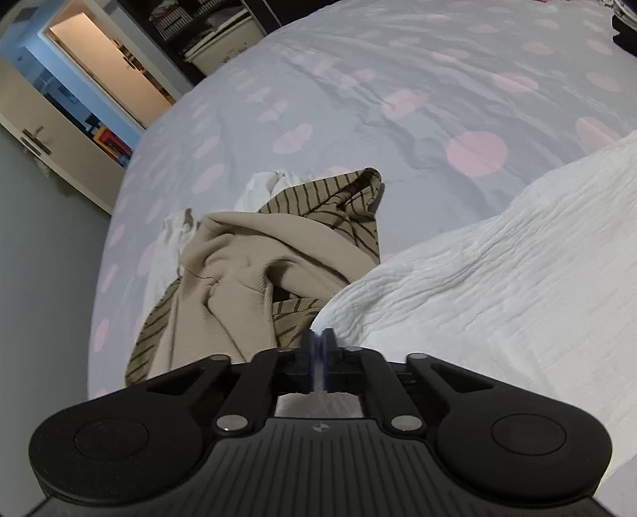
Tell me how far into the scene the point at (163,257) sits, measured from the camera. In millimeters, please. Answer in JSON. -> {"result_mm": 391}
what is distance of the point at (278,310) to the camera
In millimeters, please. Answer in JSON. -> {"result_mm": 209}
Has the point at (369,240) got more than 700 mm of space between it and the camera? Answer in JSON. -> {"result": false}
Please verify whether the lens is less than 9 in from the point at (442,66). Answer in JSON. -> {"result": false}
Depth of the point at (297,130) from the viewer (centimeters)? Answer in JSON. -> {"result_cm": 44.3}
